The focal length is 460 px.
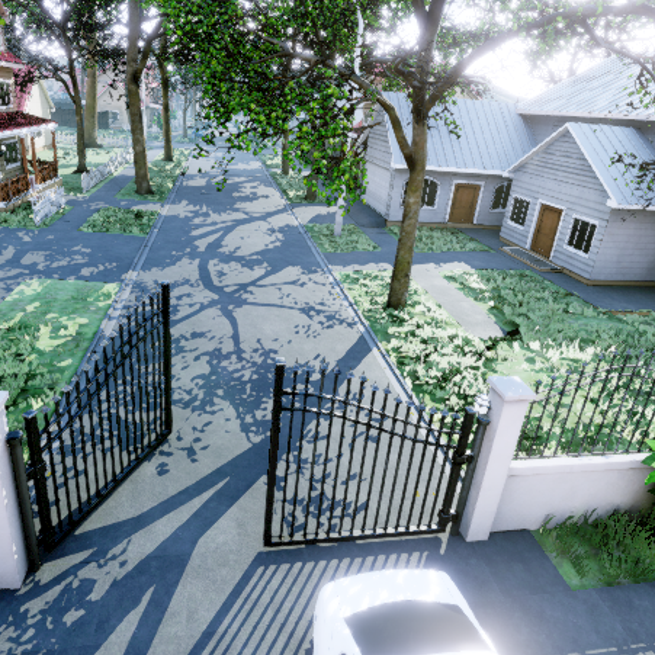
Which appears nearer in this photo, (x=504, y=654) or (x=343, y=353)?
(x=504, y=654)

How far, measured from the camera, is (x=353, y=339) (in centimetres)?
1261

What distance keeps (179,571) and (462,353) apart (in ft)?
27.2

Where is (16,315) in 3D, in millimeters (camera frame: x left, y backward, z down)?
(8023, -11527, -326)

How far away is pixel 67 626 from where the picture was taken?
5486 mm

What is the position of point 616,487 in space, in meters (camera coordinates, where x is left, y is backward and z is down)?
(-4.33, -7.61, 2.35)

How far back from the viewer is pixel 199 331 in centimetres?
1199

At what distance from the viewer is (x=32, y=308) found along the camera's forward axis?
39.2 ft

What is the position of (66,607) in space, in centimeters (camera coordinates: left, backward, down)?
(309, -566, 326)

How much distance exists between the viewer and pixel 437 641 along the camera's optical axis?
4878mm

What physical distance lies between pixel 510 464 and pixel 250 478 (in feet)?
12.9

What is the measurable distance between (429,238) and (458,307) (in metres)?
7.86

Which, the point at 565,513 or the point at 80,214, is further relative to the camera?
the point at 80,214

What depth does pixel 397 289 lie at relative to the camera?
14.2 metres

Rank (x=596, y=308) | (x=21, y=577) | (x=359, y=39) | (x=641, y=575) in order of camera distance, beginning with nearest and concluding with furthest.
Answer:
(x=21, y=577) < (x=641, y=575) < (x=596, y=308) < (x=359, y=39)

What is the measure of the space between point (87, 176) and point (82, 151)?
16.9 ft

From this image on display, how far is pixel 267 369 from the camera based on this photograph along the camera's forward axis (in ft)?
35.3

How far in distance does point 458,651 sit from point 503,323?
435 inches

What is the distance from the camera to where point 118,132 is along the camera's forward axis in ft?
190

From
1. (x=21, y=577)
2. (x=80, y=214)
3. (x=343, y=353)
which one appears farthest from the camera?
(x=80, y=214)

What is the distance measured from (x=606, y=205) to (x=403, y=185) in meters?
9.15

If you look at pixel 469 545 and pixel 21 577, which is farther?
pixel 469 545

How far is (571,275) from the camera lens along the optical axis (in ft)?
61.4
